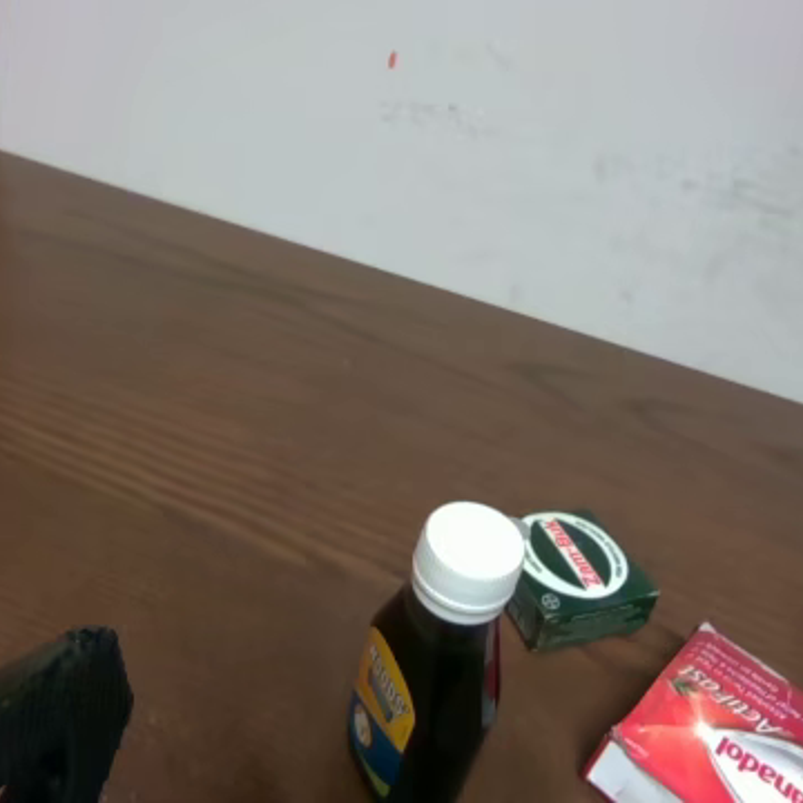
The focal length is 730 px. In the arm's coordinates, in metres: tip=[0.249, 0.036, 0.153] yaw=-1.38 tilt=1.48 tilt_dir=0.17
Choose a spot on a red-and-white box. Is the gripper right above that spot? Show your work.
Red-and-white box: pixel (712, 743)
Spot straight below the gripper: below the image
Error right in the image ≈ 0.130 m
Error up in the image ≈ 0.091 m
Image right, in the arm's axes = (cos(yaw), sin(yaw)) = (cos(-1.38), sin(-1.38)) = (0.190, -0.982)
Image up, in the arm's axes = (-sin(yaw), cos(yaw)) = (0.982, 0.190)
Move = error right × image right + error up × image up = 0.130 × (0.190, -0.982) + 0.091 × (0.982, 0.190) = (0.114, -0.110) m
Target = tip + move = (0.249, 0.036) + (0.114, -0.110) = (0.363, -0.074) m
Length of the move = √(0.114² + (-0.110)²) = 0.158 m
Lined up (within 0.02 m)? 0.158 ≥ 0.02, so no
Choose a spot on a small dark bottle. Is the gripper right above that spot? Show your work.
Small dark bottle: pixel (427, 681)
Spot straight below the gripper: below the image
Error right in the image ≈ 0.019 m
Error up in the image ≈ 0.072 m
Image right, in the arm's axes = (cos(yaw), sin(yaw)) = (cos(-1.38), sin(-1.38)) = (0.190, -0.982)
Image up, in the arm's axes = (-sin(yaw), cos(yaw)) = (0.982, 0.190)
Move = error right × image right + error up × image up = 0.019 × (0.190, -0.982) + 0.072 × (0.982, 0.190) = (0.074, -0.005) m
Target = tip + move = (0.249, 0.036) + (0.074, -0.005) = (0.323, 0.031) m
Length of the move = √(0.074² + (-0.005)²) = 0.074 m
Lined up (within 0.02 m)? 0.074 ≥ 0.02, so no
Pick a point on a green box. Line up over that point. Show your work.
Green box: pixel (585, 598)
Spot straight below the gripper: below the image
Error right in the image ≈ 0.096 m
Error up in the image ≈ 0.161 m
Image right, in the arm's axes = (cos(yaw), sin(yaw)) = (cos(-1.38), sin(-1.38)) = (0.190, -0.982)
Image up, in the arm's axes = (-sin(yaw), cos(yaw)) = (0.982, 0.190)
Move = error right × image right + error up × image up = 0.096 × (0.190, -0.982) + 0.161 × (0.982, 0.190) = (0.176, -0.064) m
Target = tip + move = (0.249, 0.036) + (0.176, -0.064) = (0.425, -0.028) m
Length of the move = √(0.176² + (-0.064)²) = 0.187 m
Already lined up (within 0.02 m)? 0.187 ≥ 0.02, so no
